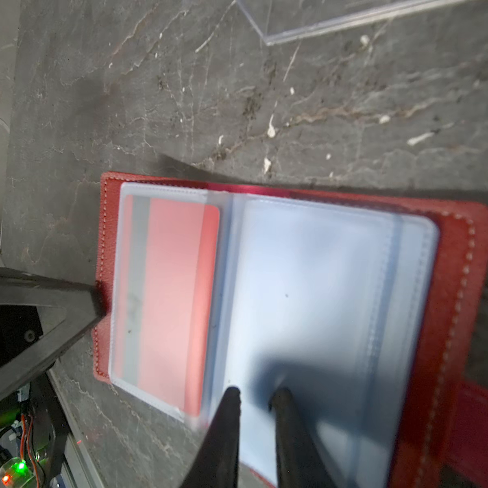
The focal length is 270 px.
Considering only horizontal position, should the card holder at <452, 296> be moved right or left to be centred in the frame?

left

Does the gripper lie to the right of the sleeve at <307, 275> in the frame?

No.

In the camera frame, which vertical direction should the end effector take to move toward the card holder at <452, 296>: up or down?

up

